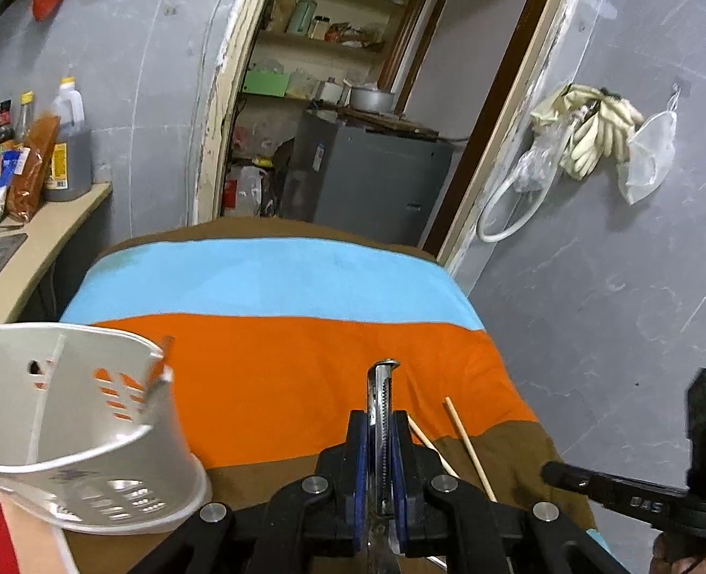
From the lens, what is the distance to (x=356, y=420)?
0.107m

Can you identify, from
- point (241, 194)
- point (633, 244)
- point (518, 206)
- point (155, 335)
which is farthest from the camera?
point (241, 194)

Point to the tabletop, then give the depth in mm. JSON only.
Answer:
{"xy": [286, 391], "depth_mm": 263}

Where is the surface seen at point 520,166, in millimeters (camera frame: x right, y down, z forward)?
(388, -301, 681)

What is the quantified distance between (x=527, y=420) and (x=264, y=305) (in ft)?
1.043

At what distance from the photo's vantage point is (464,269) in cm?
100.2

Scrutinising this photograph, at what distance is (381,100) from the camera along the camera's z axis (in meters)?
1.249

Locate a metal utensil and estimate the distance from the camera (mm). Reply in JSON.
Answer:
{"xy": [383, 418], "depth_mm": 107}

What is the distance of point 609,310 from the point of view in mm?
590

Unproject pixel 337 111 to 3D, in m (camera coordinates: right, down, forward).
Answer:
(-0.082, -0.810, 1.367)

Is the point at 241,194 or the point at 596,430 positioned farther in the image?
the point at 241,194

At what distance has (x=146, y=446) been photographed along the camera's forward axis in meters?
0.096

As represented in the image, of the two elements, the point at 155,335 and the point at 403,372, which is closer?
the point at 155,335

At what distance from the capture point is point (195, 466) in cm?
16.1

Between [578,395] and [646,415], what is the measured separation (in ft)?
0.659

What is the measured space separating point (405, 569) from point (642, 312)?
2.310 ft

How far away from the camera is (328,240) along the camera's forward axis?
478mm

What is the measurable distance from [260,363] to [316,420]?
0.239 ft

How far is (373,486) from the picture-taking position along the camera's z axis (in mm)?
92
